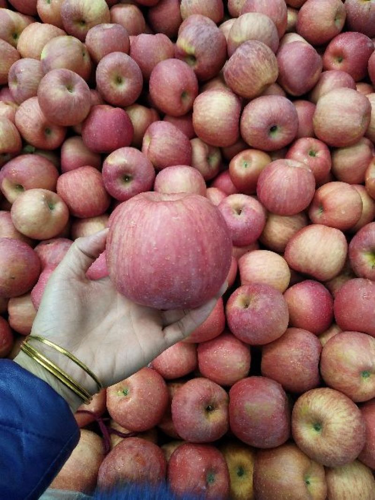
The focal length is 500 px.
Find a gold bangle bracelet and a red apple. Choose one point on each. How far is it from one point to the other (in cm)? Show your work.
Gold bangle bracelet: pixel (68, 356), depth ≈ 35.4 cm
Red apple: pixel (174, 246), depth ≈ 34.6 cm
Offset across the image ≈ 10.9 cm
Depth offset = 35.4 − 34.6 = 0.8 cm
Total distance = √(offset across the image² + depth offset²) = √(10.9² + 0.8²) = 10.9 cm
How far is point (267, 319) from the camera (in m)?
0.465
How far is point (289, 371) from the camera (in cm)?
47.3
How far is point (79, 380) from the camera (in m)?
0.361
